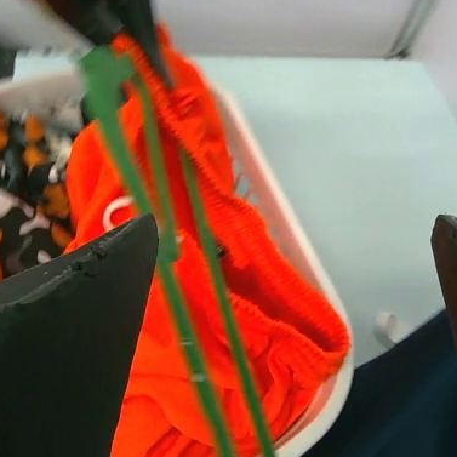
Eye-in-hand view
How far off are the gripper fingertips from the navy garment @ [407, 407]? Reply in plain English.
22.8 centimeters away.

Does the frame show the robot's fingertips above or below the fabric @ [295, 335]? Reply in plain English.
The robot's fingertips appear above the fabric @ [295, 335] in the frame.

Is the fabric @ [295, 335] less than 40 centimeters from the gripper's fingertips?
yes

